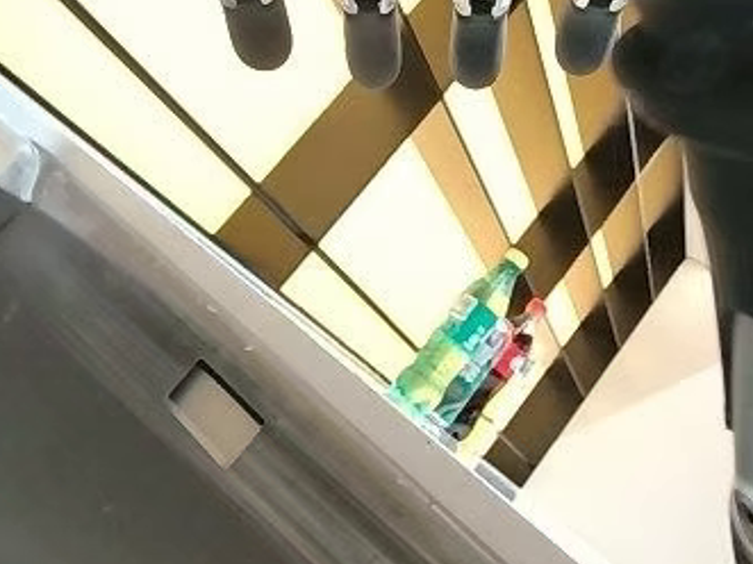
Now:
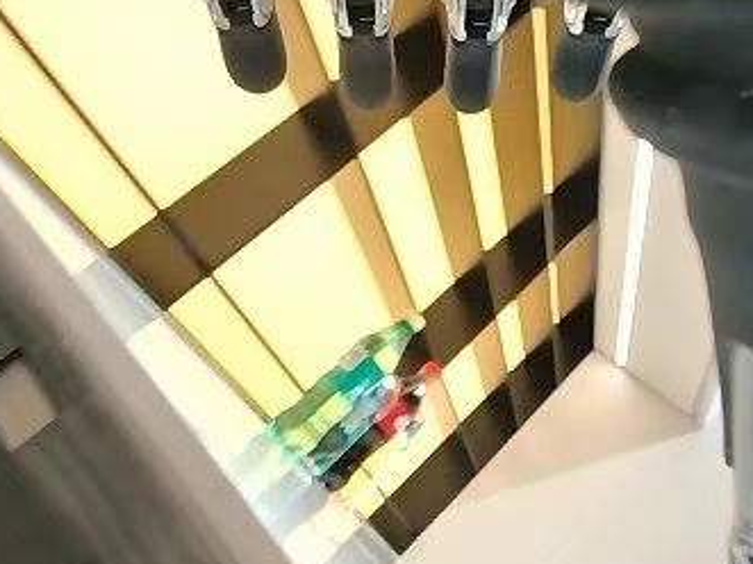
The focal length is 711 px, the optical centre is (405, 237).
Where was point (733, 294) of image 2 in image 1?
on the gripper
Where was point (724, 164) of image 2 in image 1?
on the gripper
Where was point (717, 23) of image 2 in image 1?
on the gripper
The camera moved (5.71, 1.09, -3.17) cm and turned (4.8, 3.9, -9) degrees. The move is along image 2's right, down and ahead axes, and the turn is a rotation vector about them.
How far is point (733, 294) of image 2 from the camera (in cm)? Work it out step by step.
Match in image 1: it moves with the camera, so can't triangulate
Depth by eye ≈ 8.6 cm
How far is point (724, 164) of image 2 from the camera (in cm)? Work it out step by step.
Match in image 1: it moves with the camera, so can't triangulate
Depth by eye ≈ 7.3 cm
